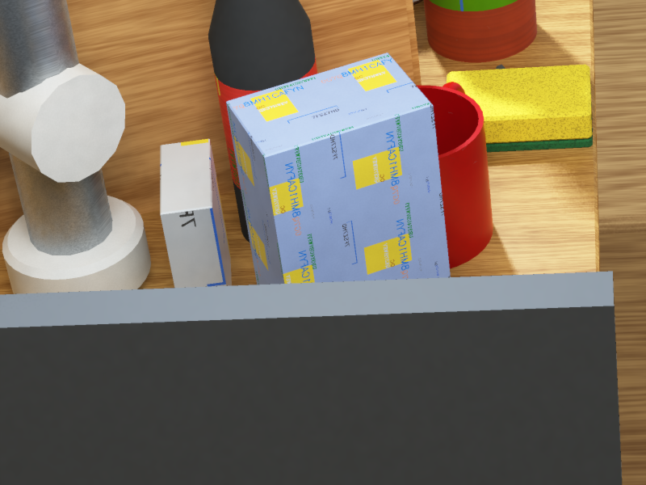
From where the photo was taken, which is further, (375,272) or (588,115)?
(588,115)

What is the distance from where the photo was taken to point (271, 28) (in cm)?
118.5

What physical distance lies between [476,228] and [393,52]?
137mm

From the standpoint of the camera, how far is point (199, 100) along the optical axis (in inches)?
50.56

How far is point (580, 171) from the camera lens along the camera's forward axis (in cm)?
130.0

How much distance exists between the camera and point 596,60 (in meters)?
2.559

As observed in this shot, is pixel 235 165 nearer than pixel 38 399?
No

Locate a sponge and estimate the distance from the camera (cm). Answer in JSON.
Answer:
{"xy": [532, 106], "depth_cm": 131.8}

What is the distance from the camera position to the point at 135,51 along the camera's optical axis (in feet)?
4.114

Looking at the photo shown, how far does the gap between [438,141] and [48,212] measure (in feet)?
0.789

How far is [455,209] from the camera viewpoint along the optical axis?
47.79 inches

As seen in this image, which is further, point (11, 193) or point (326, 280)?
point (11, 193)

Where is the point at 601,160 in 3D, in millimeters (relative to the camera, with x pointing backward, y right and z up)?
(-2384, 318, 93)

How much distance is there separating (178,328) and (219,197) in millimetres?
485

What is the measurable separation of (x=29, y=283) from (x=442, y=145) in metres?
0.263

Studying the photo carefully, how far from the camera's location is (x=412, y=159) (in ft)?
3.555

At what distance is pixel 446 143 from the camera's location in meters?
1.271

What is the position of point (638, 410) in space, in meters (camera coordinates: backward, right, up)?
(-2.033, 0.306, -0.163)
